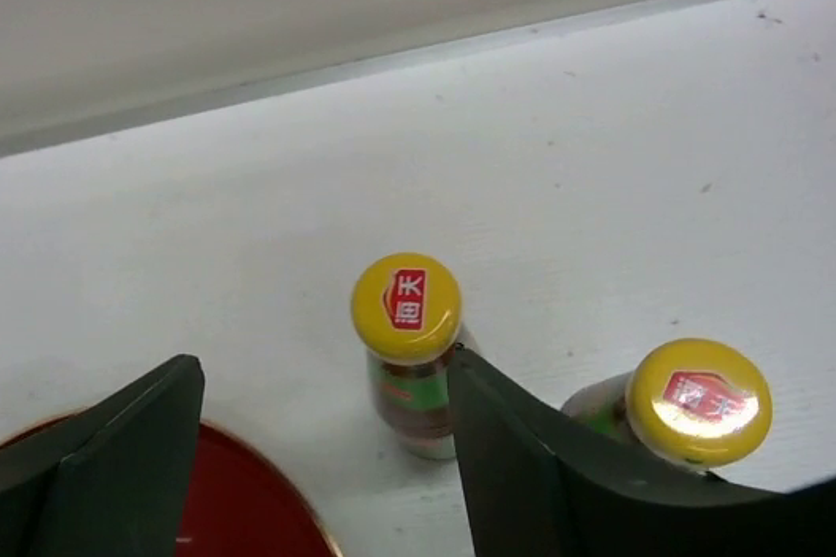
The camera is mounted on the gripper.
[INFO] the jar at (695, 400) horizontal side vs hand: right
